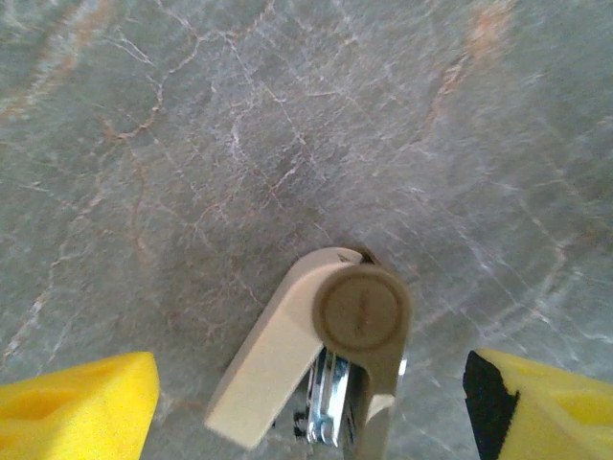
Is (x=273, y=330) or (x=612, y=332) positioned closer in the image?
(x=273, y=330)

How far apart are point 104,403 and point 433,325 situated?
0.320 ft

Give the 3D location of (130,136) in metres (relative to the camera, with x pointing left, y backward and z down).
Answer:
(0.052, -0.113, -0.028)

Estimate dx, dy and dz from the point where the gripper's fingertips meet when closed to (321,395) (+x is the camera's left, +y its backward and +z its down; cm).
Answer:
(-0.5, -2.1, 1.6)

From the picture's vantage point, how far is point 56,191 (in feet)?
0.38

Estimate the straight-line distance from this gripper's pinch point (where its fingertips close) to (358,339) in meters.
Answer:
0.01

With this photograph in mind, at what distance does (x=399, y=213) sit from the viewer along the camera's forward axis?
11.9cm

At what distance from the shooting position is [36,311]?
12.1 cm

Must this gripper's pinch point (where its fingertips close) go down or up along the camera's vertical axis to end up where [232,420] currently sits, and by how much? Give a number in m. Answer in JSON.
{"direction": "down", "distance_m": 0.019}

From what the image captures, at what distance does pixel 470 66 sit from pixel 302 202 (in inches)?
2.57

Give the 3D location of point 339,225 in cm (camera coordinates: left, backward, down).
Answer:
(-1.2, -11.9, -0.2)

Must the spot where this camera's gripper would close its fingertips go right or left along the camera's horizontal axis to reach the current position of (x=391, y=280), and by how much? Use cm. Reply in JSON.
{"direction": "right", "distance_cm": 2.1}

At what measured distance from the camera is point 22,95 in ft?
0.36

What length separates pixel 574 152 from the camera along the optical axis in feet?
0.39

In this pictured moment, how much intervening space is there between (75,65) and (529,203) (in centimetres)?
14.5

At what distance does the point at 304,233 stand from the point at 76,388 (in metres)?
0.07

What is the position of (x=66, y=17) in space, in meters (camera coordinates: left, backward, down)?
(0.068, -0.108, -0.061)

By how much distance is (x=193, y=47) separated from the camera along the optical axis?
110 mm

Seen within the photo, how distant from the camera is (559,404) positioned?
69mm

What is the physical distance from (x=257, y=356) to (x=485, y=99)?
10.2cm

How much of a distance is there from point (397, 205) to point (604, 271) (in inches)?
2.90

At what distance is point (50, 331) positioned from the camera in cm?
12.2

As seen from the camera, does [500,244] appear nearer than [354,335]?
No

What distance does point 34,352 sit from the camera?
4.86 inches
